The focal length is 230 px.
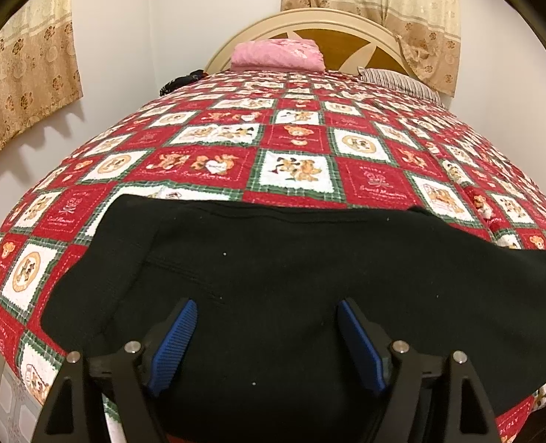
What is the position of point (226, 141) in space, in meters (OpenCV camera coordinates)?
(-0.062, -0.110, 0.294)

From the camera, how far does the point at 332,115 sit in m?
0.385

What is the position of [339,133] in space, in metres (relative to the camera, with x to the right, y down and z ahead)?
(0.103, -0.137, 0.323)

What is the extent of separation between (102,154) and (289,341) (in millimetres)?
398

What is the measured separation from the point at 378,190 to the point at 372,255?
112 millimetres

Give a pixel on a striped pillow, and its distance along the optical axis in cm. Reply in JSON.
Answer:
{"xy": [398, 81], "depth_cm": 113.2}

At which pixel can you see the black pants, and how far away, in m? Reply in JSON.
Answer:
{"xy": [294, 280], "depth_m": 0.124}

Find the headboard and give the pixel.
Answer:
(331, 24)

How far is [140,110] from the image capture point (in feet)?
1.749

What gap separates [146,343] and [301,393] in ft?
0.228

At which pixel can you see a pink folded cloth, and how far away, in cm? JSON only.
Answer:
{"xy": [278, 53], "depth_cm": 109.2}

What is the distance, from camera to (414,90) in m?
1.103

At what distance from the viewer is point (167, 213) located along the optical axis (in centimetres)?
14.5

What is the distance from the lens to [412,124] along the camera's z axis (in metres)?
0.466

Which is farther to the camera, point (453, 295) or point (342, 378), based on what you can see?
point (453, 295)

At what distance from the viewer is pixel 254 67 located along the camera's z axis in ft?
3.728

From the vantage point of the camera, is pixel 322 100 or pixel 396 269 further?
pixel 322 100

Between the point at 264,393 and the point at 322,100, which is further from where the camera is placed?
the point at 322,100

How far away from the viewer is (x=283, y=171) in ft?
0.769

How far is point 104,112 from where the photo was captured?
1.083 metres

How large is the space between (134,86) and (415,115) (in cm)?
183.5
